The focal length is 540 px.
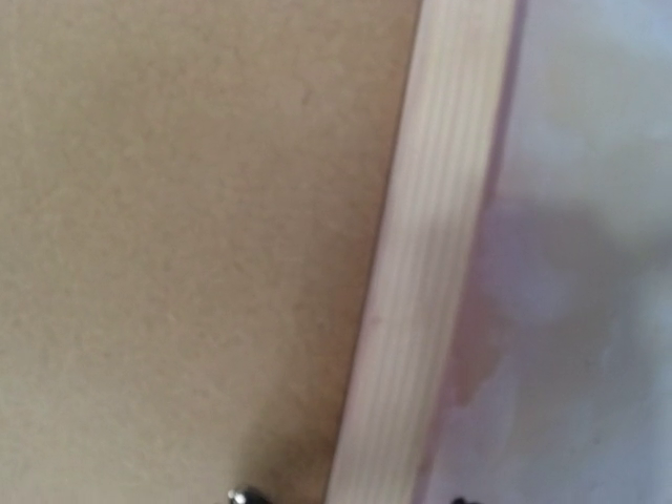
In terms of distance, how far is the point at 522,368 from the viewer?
10.0 centimetres

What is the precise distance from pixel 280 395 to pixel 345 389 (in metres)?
0.013

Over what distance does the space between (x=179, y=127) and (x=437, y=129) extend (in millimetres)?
49

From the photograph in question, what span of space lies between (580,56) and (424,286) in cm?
5.4

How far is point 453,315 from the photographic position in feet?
0.296

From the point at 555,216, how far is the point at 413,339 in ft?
0.119

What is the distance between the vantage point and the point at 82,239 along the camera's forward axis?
0.106 metres

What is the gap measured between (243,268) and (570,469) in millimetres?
78

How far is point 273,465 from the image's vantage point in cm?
10.5

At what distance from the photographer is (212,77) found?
0.325ft

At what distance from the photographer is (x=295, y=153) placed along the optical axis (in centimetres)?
9.8

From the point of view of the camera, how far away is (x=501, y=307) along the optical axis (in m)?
0.100

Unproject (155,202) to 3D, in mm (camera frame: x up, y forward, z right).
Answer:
(10, 103, -35)

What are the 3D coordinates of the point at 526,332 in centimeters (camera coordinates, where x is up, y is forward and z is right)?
(-1.5, 9.9, 3.8)

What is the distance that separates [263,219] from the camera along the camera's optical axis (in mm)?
100

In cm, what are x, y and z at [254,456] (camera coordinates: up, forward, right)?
(-4.2, 10.5, -1.6)

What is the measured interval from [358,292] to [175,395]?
0.044 m

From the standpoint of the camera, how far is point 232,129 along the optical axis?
0.326ft
